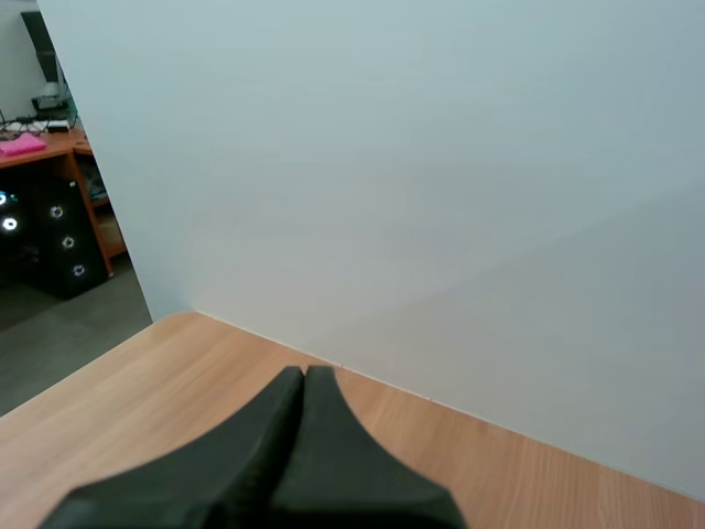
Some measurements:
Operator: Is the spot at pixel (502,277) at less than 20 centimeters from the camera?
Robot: no
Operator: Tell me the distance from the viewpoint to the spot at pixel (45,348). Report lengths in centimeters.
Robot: 179.7 centimeters
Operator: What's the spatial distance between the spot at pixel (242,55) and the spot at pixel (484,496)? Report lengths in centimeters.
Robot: 54.3 centimeters
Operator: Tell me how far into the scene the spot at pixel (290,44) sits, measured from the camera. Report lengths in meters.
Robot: 0.436 meters
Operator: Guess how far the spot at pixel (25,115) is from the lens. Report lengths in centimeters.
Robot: 245.1 centimeters
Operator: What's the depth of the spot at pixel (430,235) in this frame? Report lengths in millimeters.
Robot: 461 millimeters
